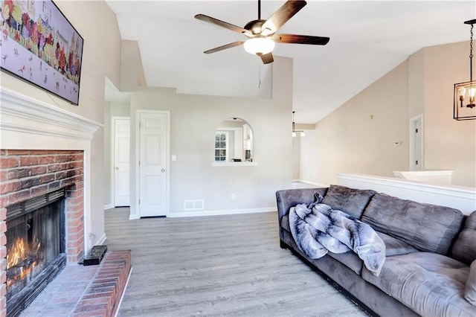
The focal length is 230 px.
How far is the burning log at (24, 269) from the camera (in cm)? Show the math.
Edges: (6, 264), (37, 264)
Actual size ≈ 20.9 cm
Apparent size = 37 - 6 = 31 px
Depth = focal length × actual size / apparent size = 230 × 20.9 / 31 = 155.1 cm
